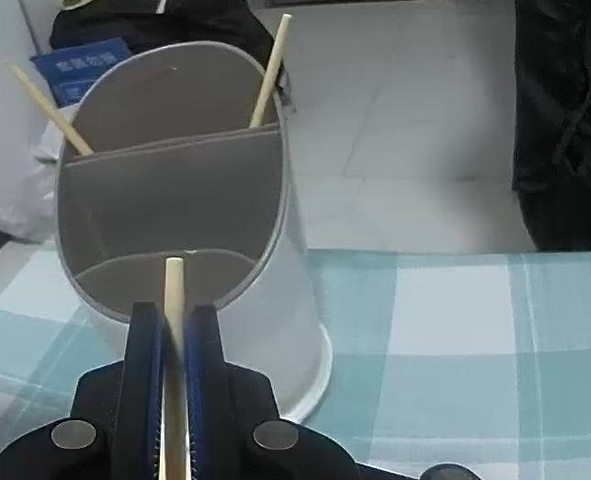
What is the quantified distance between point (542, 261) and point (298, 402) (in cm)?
19.2

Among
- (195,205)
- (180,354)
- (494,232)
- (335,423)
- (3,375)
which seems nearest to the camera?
(180,354)

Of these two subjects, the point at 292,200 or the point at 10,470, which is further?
the point at 292,200

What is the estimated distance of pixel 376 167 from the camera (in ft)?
4.212

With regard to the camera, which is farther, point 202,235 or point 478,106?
point 478,106

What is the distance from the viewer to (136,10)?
4.046ft

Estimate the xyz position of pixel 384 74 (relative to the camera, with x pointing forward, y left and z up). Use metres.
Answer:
(1.715, -0.292, 0.507)

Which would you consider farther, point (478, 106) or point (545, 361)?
point (478, 106)

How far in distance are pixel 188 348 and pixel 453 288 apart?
0.905 ft

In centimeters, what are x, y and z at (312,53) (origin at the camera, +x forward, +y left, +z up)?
(193.7, -7.2, 65.1)

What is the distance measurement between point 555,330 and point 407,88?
1382 millimetres

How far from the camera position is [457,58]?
1729 mm

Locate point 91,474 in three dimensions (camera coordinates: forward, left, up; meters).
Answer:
(0.074, 0.028, -0.035)

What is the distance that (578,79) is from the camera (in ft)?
1.324

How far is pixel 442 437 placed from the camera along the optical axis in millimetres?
272

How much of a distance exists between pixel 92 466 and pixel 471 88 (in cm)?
162.2

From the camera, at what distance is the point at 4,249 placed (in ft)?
3.968

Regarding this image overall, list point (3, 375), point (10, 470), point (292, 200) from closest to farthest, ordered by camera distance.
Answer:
point (10, 470)
point (292, 200)
point (3, 375)

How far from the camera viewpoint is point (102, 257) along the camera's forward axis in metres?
0.266

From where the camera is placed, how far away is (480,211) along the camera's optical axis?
1.101 metres

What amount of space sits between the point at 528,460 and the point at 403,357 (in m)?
0.098

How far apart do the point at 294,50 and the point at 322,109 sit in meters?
0.555

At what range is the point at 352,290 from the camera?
1.216 feet
